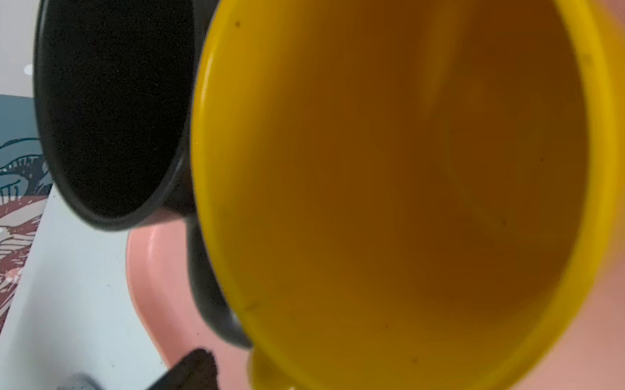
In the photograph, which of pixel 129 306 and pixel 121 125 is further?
pixel 129 306

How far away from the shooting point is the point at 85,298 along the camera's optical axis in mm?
388

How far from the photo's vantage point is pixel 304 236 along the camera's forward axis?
110 millimetres

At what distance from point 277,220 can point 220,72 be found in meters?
0.031

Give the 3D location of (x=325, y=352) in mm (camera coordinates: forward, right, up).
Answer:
(91, 4, -25)

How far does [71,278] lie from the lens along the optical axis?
1.322ft

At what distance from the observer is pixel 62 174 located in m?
0.153

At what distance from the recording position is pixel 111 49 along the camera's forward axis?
164mm

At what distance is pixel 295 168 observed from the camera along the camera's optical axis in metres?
0.114

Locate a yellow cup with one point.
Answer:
[404, 142]

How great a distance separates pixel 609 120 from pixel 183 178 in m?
0.093

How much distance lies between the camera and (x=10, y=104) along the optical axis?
0.406m

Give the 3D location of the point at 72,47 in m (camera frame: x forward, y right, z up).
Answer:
(0.159, -0.068, 0.043)

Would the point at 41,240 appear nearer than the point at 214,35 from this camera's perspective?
No

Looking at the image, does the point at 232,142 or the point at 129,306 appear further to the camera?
the point at 129,306

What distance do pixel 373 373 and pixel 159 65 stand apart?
12.8 centimetres

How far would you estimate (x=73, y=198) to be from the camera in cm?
14.8
